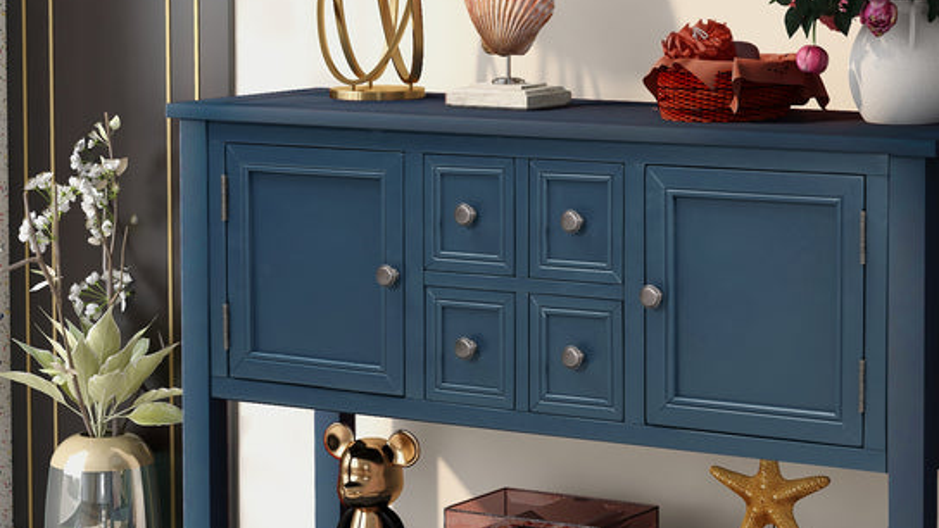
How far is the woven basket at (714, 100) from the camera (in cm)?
556.3
